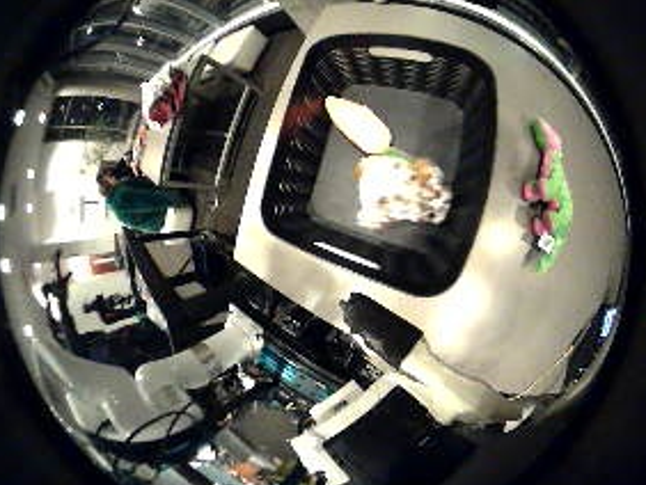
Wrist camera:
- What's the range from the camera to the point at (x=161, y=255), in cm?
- 208.6 cm.
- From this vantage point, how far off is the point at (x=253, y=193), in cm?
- 44.8 cm.
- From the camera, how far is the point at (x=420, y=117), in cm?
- 25.6 cm.
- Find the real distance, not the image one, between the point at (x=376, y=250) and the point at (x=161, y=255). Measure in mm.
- 3222 mm.
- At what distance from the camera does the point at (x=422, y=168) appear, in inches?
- 8.1 in.
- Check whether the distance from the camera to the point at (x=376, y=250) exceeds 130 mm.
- Yes.
